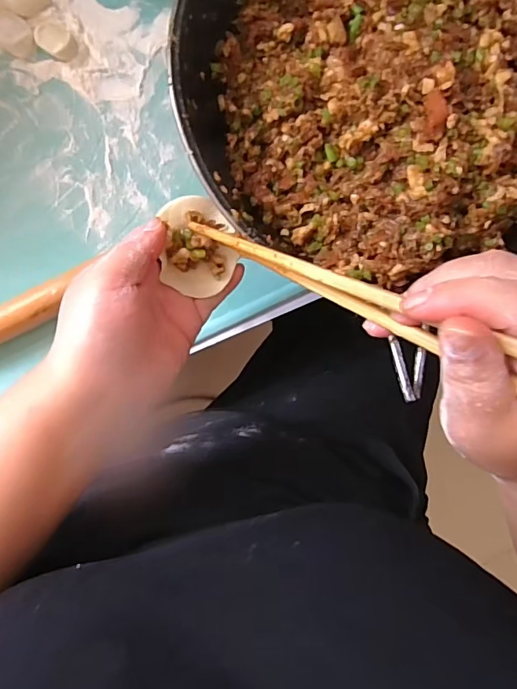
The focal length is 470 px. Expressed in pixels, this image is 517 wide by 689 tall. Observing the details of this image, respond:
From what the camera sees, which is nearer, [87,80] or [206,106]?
[206,106]

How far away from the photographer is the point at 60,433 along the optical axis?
0.237m

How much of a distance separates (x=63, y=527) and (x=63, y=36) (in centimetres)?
35.8

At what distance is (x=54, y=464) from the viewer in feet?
0.789

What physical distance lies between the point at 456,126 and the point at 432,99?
0.025m

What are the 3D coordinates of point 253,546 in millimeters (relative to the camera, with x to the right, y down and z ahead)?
(-2, 90, 215)

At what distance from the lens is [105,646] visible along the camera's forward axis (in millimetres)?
174

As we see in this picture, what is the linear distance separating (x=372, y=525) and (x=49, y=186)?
1.092ft

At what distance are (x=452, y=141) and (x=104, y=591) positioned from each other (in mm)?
328

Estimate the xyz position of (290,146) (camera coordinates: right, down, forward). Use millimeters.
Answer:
(24, -145, 338)

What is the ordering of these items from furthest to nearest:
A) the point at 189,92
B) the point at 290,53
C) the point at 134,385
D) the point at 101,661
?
the point at 290,53 > the point at 189,92 > the point at 134,385 > the point at 101,661

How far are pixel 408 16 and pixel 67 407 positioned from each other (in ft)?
1.102

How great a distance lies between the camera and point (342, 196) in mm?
344

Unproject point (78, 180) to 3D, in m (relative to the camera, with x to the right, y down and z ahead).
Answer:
(-0.142, -0.131, 0.370)

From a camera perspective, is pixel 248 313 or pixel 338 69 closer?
pixel 338 69

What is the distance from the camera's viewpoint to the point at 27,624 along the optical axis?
0.614 ft

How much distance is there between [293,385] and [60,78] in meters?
0.323

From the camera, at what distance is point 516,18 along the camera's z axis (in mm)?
319

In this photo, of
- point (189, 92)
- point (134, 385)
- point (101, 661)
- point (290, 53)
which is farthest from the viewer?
point (290, 53)

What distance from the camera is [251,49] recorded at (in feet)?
1.139

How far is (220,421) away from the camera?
381 mm

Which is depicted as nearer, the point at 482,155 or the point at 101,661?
the point at 101,661

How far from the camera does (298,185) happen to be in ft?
1.146
